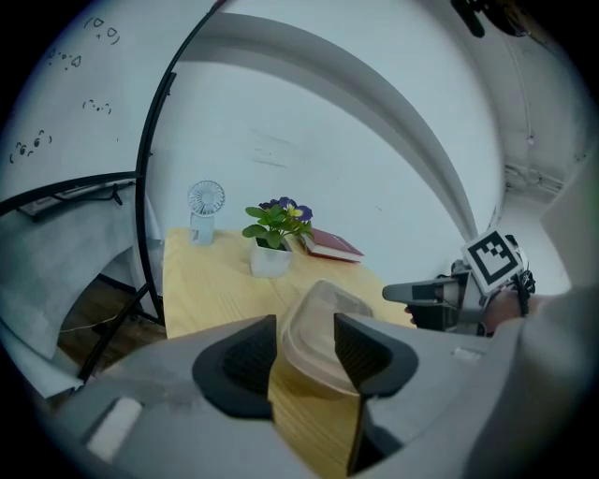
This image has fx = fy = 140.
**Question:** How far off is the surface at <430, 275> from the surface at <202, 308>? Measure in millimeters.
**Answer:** 2021

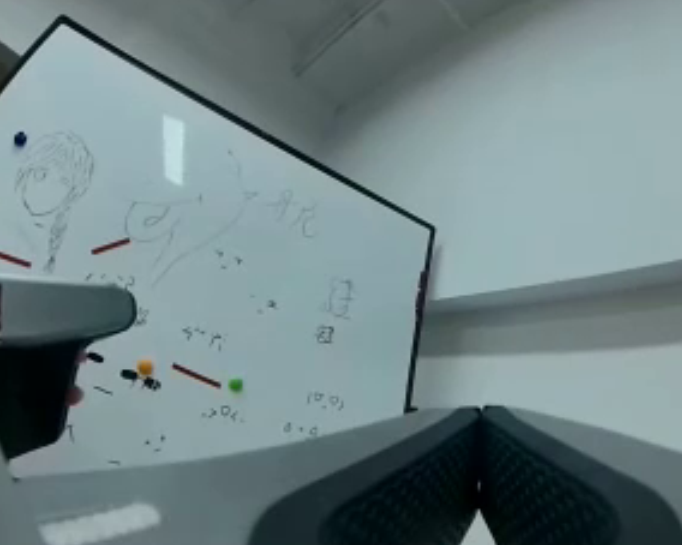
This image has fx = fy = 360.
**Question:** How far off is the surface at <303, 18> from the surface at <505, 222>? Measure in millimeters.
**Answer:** 2173

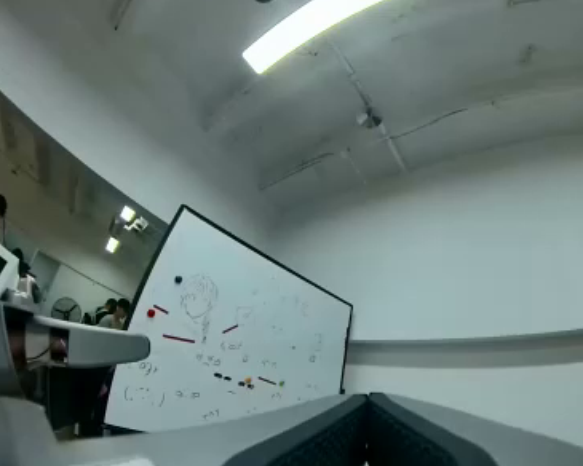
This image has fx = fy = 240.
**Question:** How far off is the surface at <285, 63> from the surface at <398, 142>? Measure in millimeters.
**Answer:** 1162

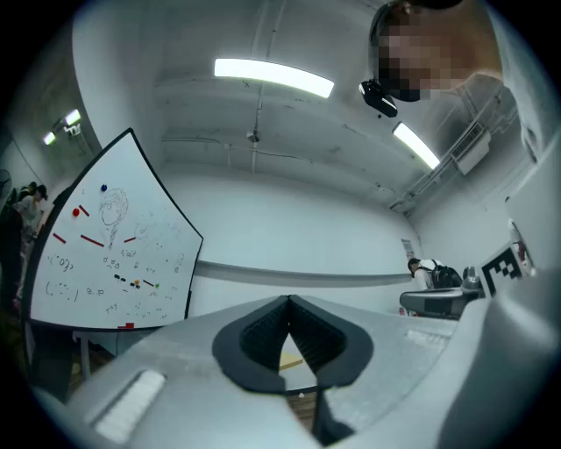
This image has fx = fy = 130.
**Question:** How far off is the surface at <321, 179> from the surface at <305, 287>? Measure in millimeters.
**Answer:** 1755

